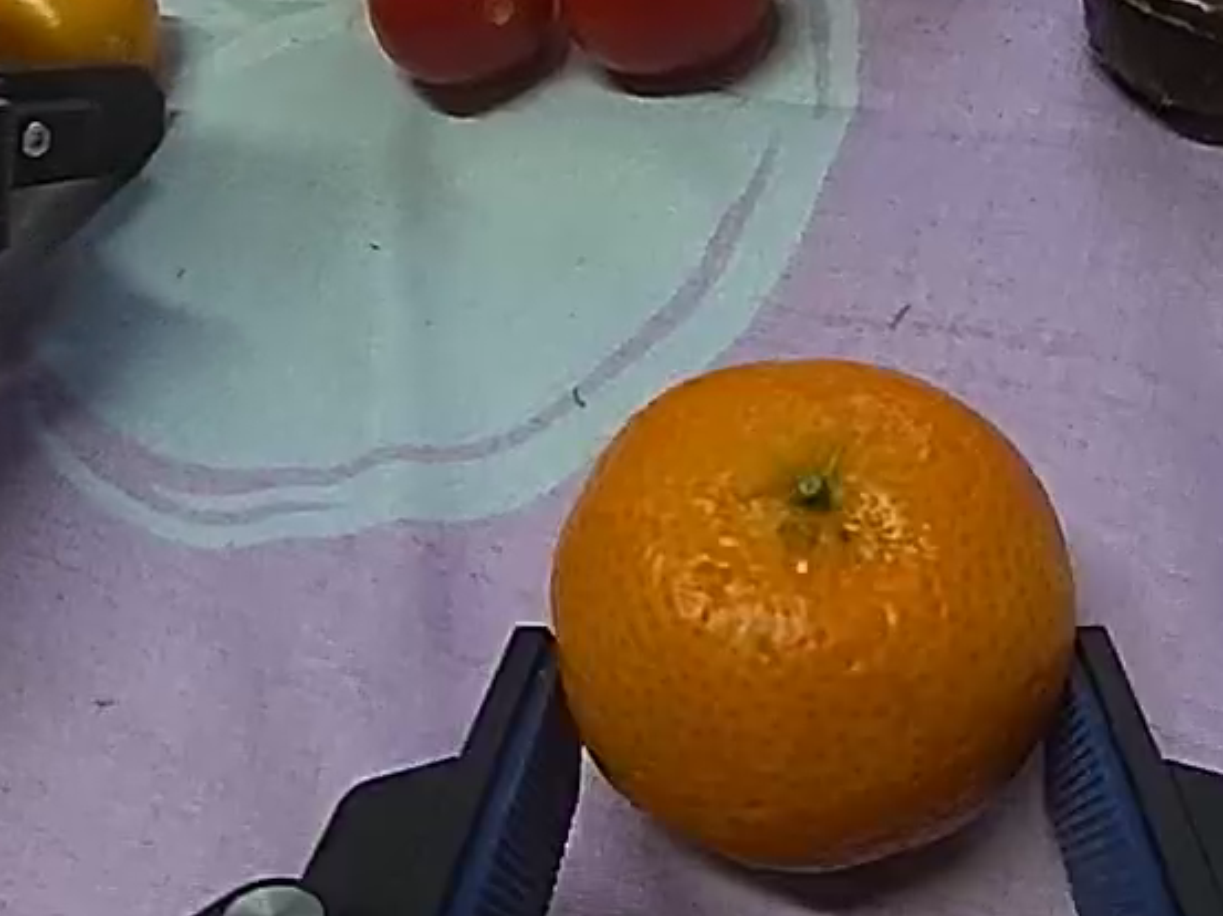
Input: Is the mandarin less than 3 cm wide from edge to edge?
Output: no
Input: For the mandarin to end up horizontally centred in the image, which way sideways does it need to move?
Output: left
